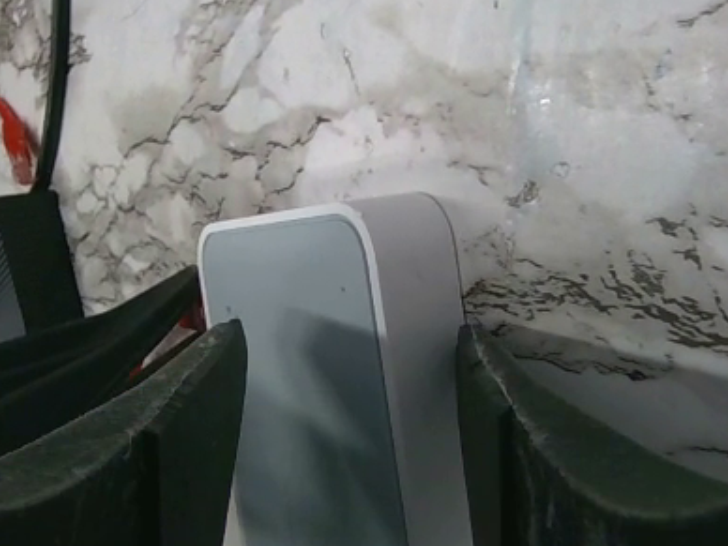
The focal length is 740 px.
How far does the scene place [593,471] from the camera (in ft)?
0.248

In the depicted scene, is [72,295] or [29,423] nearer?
[29,423]

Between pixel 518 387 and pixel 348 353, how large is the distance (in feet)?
0.157

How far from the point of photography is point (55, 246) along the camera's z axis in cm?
32.7

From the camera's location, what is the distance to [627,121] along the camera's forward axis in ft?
0.390

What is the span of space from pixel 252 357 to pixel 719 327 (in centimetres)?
10.1

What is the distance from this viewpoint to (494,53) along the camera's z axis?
13.7 centimetres

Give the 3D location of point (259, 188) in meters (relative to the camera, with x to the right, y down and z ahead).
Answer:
(-0.029, -0.024, 0.206)

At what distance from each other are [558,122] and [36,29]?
280mm

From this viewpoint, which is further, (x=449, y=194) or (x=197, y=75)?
(x=197, y=75)

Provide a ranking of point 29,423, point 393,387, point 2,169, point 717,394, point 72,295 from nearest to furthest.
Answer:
point 717,394, point 393,387, point 29,423, point 72,295, point 2,169

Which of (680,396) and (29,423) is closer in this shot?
(680,396)

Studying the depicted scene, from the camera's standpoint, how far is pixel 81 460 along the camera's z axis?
0.082 metres

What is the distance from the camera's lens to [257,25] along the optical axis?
0.195m

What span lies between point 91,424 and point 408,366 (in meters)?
0.064

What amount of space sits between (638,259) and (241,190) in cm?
12.5

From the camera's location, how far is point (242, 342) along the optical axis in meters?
0.147

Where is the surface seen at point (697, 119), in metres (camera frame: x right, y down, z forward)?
(0.051, -0.023, 0.110)

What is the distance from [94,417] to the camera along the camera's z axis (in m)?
0.098

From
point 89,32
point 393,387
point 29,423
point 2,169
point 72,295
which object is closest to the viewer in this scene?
point 393,387

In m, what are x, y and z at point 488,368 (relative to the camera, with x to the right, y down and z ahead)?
(0.019, 0.015, 0.114)

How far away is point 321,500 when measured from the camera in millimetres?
162
